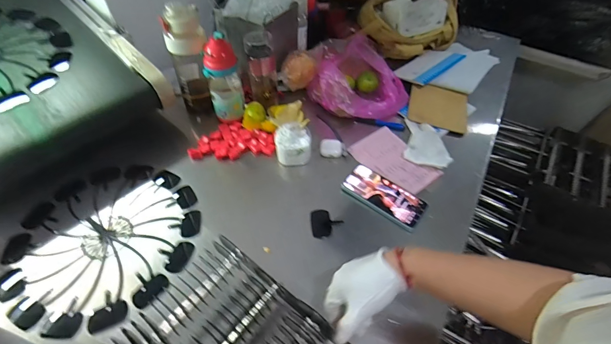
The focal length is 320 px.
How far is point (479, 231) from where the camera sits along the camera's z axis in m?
1.101

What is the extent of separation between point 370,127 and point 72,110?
63.5 cm

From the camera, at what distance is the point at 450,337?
1074 millimetres

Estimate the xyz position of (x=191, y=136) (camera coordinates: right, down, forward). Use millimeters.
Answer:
(-307, -96, 849)

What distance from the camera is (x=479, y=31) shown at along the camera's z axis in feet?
3.488

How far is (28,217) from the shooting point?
60.1 cm

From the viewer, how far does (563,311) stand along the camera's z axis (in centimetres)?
30.8

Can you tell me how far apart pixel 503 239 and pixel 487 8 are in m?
0.869

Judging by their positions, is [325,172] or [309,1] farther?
[309,1]

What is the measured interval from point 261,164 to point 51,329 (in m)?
0.528

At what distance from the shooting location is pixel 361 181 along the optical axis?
2.129ft

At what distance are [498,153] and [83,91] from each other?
130.5cm

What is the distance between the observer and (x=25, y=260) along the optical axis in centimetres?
56.0

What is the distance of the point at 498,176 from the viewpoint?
1244 millimetres

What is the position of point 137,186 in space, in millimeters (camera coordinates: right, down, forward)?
(-357, 29, 671)

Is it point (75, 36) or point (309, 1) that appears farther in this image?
point (309, 1)

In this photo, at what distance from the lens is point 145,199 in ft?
2.112

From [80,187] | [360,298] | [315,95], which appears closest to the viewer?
[360,298]

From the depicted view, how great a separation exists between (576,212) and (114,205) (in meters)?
1.331

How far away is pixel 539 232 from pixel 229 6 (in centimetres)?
138.5

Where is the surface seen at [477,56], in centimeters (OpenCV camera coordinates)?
(47.0, -31.9, 86.9)

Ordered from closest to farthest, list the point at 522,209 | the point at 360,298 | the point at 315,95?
1. the point at 360,298
2. the point at 315,95
3. the point at 522,209
